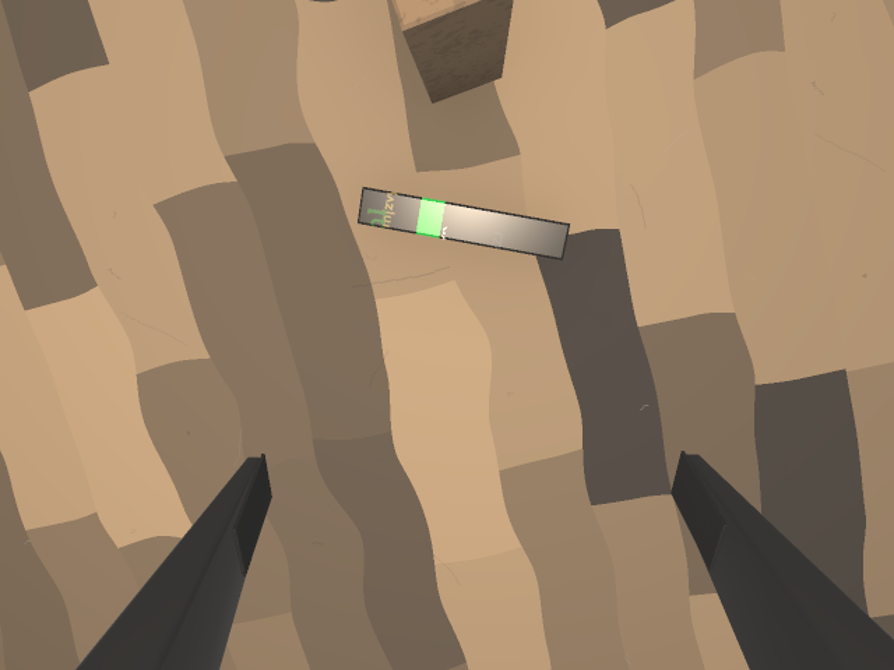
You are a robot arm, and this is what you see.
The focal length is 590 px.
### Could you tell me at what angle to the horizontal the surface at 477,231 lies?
0°

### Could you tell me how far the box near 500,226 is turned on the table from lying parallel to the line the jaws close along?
10°

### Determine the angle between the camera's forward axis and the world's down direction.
11°

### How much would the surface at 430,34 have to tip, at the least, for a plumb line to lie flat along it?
0°

